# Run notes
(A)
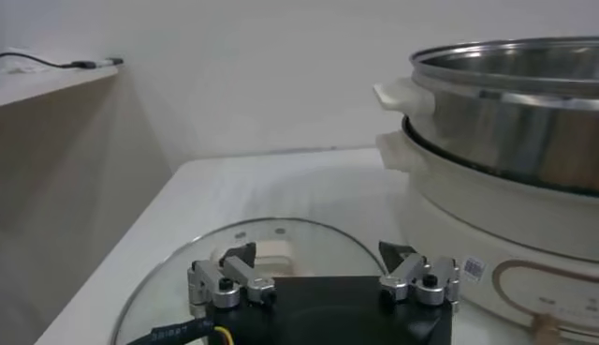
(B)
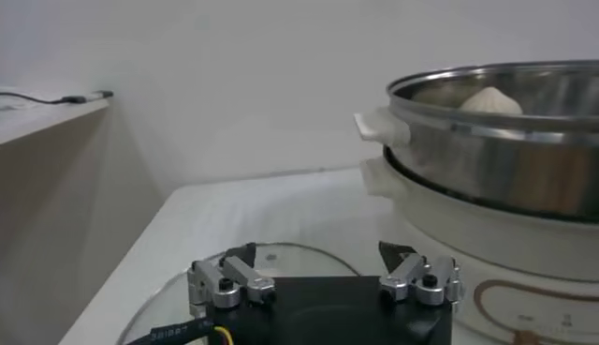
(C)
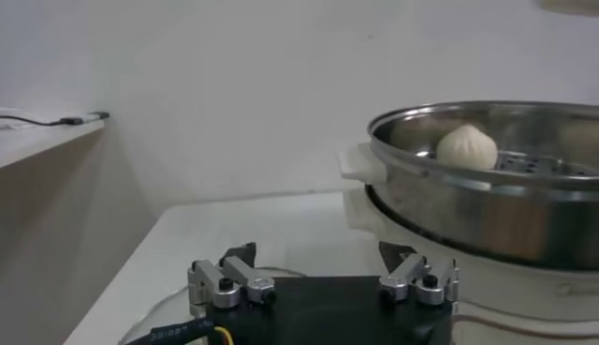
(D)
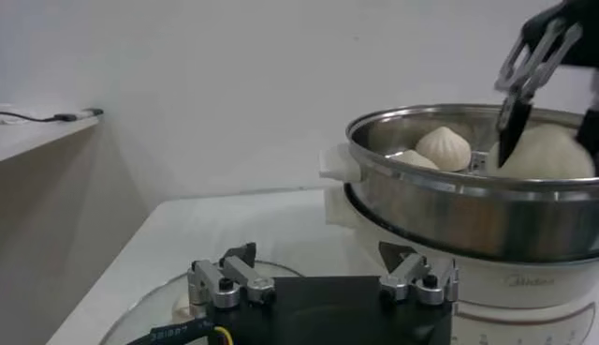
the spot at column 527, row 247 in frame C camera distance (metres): 0.226
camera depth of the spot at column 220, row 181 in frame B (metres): 0.695
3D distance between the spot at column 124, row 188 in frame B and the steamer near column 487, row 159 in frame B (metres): 0.724
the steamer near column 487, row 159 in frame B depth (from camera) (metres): 0.227
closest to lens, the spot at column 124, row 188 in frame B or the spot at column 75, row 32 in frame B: spot at column 75, row 32 in frame B
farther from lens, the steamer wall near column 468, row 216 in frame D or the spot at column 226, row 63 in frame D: spot at column 226, row 63 in frame D
